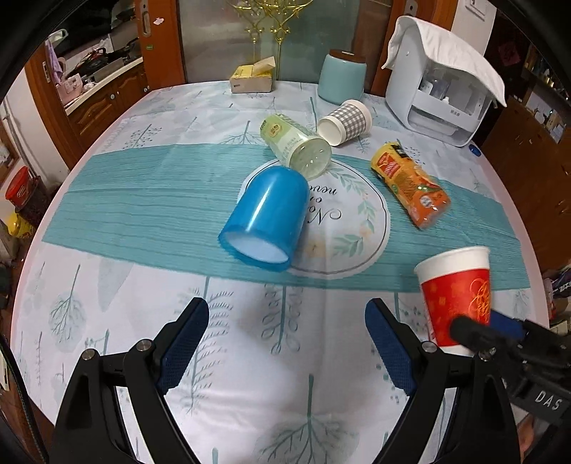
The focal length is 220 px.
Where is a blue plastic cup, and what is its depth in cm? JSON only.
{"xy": [260, 232], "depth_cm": 18.2}
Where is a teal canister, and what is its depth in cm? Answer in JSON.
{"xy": [342, 79], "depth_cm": 38.3}
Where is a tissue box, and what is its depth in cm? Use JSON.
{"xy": [242, 82], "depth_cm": 42.6}
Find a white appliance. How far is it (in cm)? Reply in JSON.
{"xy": [441, 102], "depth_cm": 31.9}
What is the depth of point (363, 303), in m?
0.215
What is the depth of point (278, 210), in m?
0.199
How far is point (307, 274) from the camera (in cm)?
22.8
